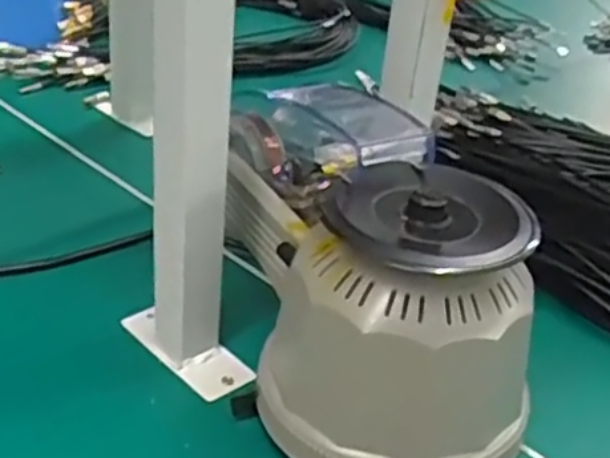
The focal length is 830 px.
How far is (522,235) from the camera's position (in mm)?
432

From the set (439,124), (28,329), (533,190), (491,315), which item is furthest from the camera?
(439,124)

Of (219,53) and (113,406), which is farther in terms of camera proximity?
(113,406)

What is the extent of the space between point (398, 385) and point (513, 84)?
2.353ft

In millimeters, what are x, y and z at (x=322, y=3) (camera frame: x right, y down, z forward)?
(24, -312, 1155)

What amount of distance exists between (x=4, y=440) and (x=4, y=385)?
4.5 centimetres

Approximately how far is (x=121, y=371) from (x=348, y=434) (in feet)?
0.496

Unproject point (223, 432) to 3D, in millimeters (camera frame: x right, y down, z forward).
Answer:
(-47, 118, 480)

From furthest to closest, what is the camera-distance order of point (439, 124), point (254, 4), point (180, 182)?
1. point (254, 4)
2. point (439, 124)
3. point (180, 182)

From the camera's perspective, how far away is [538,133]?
2.710ft

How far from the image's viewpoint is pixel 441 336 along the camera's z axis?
40.3 cm

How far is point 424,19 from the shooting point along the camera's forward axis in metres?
0.549

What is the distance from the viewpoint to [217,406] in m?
0.498

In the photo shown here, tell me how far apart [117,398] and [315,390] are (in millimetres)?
124

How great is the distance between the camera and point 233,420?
488 millimetres

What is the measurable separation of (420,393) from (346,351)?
49 millimetres

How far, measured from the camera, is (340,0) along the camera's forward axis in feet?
3.760

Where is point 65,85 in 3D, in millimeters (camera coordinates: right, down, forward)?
(-249, -149, 884)

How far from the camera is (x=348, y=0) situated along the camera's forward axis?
44.80 inches

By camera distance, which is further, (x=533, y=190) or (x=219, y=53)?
(x=533, y=190)

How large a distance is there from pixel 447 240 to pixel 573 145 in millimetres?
432

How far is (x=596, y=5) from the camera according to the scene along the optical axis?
1.550 m

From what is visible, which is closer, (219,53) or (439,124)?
(219,53)
